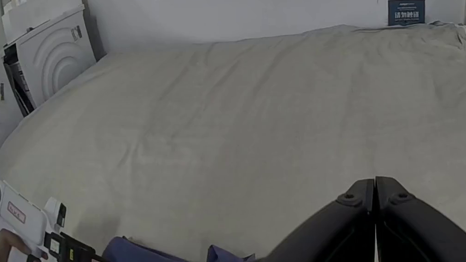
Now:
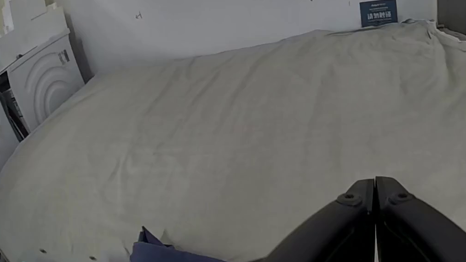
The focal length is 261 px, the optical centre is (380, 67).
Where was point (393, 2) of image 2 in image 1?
[422, 2]
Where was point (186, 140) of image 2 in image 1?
[204, 131]
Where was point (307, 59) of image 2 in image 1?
[334, 55]
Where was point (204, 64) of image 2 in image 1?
[224, 51]
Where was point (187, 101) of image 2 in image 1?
[206, 89]
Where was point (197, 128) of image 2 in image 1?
[217, 119]
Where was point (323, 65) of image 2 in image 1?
[351, 62]
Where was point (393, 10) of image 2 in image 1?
[421, 11]
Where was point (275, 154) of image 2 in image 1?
[304, 154]
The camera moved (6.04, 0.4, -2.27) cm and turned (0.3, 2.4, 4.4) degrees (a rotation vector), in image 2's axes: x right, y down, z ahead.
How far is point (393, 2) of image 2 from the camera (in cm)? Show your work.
Same point in image 1: (422, 2)
Lens distortion: small
Corrected for the turn = (422, 2) rotated by (-0.3, -2.4, -4.4) degrees = (406, 1)
Parallax in x = 406 − 393 = 13 px
Pixels from centre = 406 − 380 = 26 px
Depth = (focal length × move right − pixels from centre × move ahead) ÷ parallax = (261 × 6.04 − 26 × (-2.27)) ÷ 13 = (1576.44 − (-59.02)) ÷ 13 = 1635.46 ÷ 13 = 125.8 cm
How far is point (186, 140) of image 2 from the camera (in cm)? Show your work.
Same point in image 1: (204, 131)
Lens distortion: too large to triangulate
Depth by eye ≈ 51.3 cm
